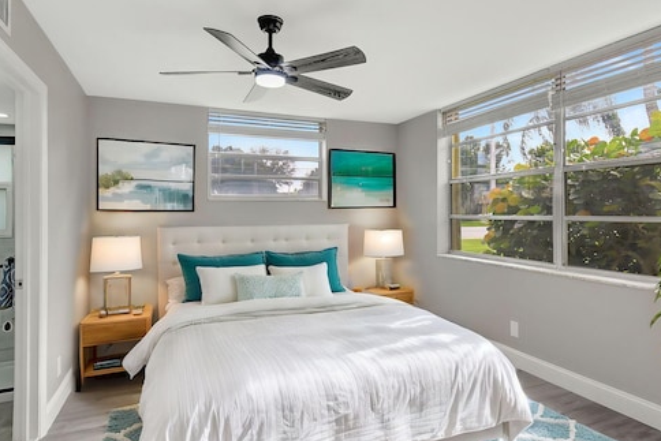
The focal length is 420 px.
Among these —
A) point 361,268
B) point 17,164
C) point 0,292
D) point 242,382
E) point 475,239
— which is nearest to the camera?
point 242,382

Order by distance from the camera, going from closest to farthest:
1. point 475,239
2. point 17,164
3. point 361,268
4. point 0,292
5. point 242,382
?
1. point 242,382
2. point 17,164
3. point 0,292
4. point 475,239
5. point 361,268

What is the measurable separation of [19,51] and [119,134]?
6.02 ft

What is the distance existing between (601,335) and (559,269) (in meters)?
0.60

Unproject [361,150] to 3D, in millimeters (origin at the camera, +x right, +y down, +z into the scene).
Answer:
(375, -826, 5088)

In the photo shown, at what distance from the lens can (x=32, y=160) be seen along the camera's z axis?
2682 mm

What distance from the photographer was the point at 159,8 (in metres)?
2.42

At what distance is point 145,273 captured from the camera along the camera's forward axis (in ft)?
13.6

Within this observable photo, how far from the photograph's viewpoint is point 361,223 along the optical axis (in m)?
5.09

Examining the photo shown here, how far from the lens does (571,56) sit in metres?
3.11

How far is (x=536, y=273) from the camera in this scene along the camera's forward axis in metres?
3.44

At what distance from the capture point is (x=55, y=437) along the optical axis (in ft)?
8.67

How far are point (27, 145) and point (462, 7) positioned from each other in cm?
271

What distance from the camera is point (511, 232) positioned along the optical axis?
152 inches

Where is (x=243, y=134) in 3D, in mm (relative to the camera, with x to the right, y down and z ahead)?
(-921, -916, 4610)

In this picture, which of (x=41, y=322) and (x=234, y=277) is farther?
(x=234, y=277)

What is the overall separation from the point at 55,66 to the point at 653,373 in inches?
175

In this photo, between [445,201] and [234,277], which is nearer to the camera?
[234,277]

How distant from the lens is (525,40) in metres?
2.83

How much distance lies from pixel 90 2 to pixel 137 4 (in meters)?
0.24

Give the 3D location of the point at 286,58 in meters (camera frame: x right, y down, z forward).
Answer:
(-0.32, -1.18, 3.14)

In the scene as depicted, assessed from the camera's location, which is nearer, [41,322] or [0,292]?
[41,322]

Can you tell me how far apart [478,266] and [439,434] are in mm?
2172
